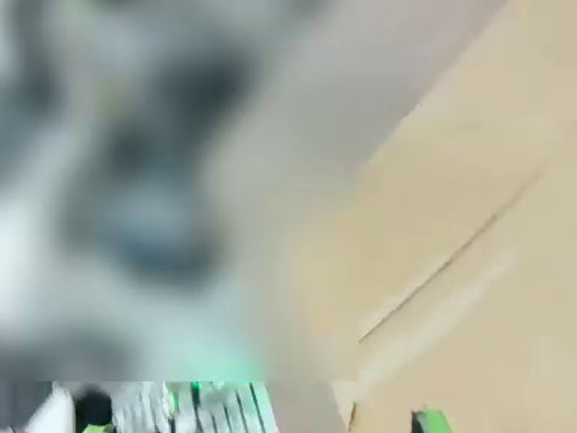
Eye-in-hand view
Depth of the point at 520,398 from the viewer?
Its depth is about 22.6 cm.
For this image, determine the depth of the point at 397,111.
It's about 55.6 cm away.
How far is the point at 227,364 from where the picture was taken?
Approximately 76.8 cm.
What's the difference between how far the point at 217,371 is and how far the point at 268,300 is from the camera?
Estimated 19.3 cm.
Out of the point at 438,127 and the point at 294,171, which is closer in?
I'd say the point at 438,127.
